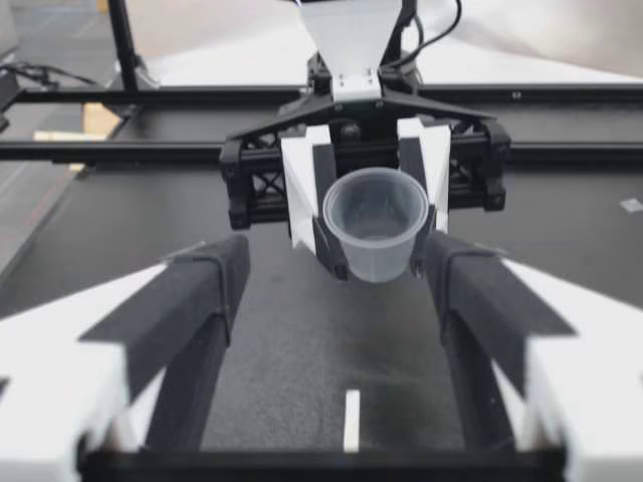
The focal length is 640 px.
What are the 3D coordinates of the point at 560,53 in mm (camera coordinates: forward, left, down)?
(1010, -382, -312)

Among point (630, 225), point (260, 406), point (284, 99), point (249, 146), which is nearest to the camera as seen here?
point (249, 146)

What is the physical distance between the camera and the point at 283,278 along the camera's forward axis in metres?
0.562

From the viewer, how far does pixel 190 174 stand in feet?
2.420

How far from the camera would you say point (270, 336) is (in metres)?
0.500

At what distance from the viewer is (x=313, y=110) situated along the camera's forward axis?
33.2cm

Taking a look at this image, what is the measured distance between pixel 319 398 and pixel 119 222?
319mm

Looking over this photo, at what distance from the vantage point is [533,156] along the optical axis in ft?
2.430

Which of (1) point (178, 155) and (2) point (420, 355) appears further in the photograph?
(1) point (178, 155)

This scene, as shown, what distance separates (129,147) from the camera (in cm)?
76.5

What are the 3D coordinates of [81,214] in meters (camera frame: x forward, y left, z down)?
(0.668, 0.247, -0.038)

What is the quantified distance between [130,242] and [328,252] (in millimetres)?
381

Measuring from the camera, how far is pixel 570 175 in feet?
2.347

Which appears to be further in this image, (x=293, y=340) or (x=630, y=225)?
(x=630, y=225)

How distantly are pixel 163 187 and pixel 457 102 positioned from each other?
442 millimetres

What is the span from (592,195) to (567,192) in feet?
0.083

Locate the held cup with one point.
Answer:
[376,224]

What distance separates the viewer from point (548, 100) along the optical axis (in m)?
0.900
